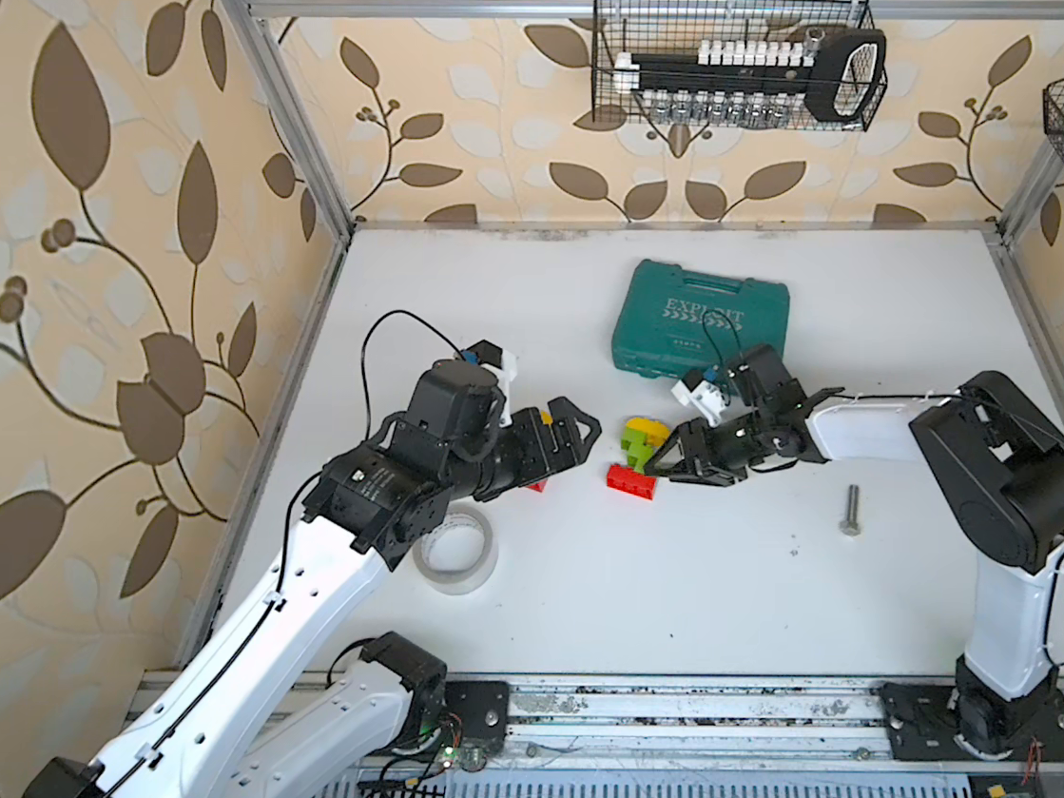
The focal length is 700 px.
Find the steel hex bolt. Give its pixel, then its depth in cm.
(850, 525), 88.1 cm
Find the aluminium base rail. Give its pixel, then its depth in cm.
(560, 726), 76.6 cm
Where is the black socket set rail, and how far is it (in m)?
(838, 73), 0.850 m
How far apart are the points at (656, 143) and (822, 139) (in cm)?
27.0
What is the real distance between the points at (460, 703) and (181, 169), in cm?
69.9
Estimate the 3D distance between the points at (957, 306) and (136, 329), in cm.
112.7
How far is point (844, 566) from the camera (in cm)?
88.4
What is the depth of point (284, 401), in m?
1.068
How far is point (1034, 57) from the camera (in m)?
1.015
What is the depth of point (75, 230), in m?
0.688
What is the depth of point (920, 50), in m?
0.999
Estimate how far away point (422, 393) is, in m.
0.557
